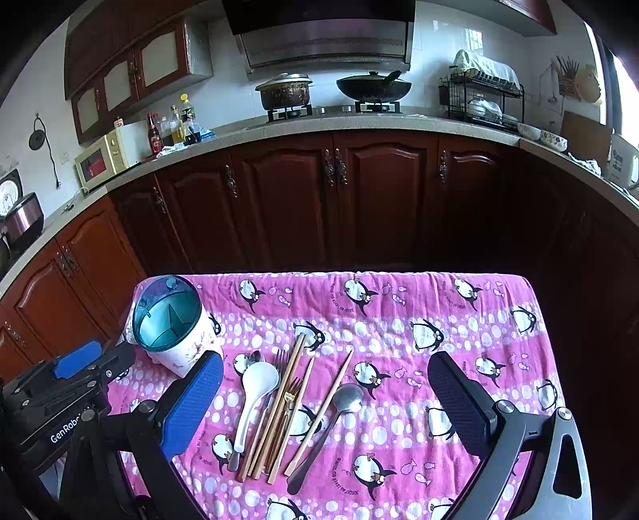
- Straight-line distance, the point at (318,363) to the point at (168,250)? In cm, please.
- 117.6 cm
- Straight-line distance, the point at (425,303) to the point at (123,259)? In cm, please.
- 146.7 cm
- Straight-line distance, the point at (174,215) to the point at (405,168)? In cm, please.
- 105.1 cm
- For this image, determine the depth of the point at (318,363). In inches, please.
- 14.2 in
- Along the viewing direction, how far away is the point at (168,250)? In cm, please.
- 114.1 cm
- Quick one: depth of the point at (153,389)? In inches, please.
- 13.0 in
